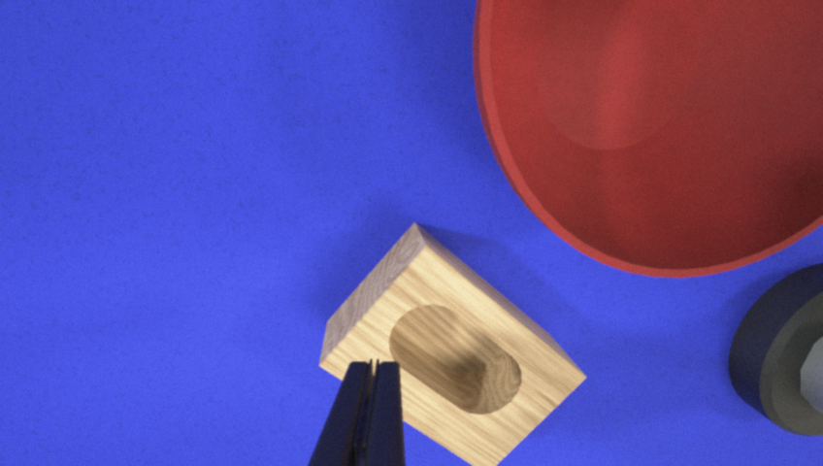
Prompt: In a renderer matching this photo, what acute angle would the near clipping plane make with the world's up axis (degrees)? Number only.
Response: 73

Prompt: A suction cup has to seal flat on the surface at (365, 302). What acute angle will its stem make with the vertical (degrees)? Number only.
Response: 90

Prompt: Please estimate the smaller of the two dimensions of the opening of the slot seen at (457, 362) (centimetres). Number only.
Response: 2.9

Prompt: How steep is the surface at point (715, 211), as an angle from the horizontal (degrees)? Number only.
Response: 58

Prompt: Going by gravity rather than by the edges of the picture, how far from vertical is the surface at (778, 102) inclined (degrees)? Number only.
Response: 41

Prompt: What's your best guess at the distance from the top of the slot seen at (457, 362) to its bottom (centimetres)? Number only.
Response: 2.7

